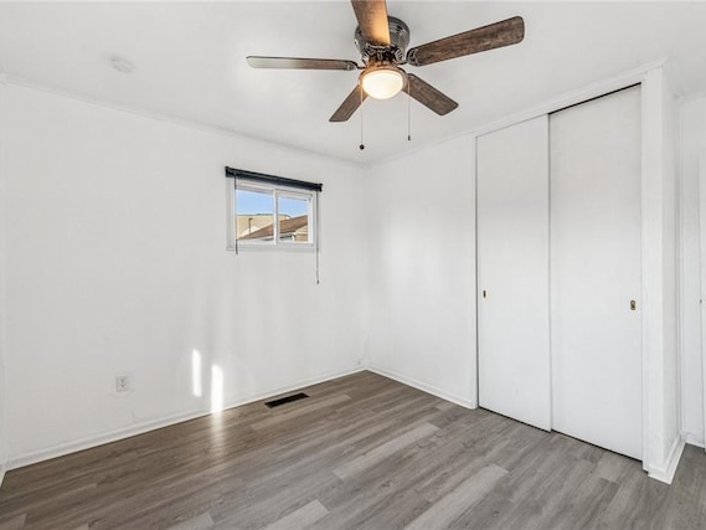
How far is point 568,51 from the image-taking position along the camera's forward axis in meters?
1.91

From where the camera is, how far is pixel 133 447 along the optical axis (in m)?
2.49

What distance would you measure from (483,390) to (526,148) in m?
2.06

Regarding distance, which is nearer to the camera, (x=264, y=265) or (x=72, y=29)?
(x=72, y=29)

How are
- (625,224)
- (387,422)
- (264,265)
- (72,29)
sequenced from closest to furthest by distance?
(72,29) → (625,224) → (387,422) → (264,265)

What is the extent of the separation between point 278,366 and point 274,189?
1.76 meters

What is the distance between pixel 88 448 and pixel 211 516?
1301 millimetres

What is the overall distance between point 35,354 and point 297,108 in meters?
2.45

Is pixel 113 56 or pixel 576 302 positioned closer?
pixel 113 56

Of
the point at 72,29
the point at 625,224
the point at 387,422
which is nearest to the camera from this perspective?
the point at 72,29

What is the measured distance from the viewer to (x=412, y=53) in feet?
5.08

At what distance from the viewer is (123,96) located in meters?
2.47

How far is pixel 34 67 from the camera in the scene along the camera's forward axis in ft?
6.99

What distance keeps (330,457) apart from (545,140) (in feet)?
9.04

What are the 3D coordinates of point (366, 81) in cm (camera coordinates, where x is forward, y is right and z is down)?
(161, 6, -85)

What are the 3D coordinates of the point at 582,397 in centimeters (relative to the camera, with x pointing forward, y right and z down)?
(244, 165, 95)

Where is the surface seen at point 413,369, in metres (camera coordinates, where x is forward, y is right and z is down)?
(3.63, 0.64, 1.10)

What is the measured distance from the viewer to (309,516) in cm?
179

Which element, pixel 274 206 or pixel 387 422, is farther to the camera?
pixel 274 206

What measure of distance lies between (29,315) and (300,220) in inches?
88.4

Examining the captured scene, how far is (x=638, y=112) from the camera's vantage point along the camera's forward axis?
7.10ft

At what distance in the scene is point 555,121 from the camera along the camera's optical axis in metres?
2.56

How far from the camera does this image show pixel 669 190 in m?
2.15
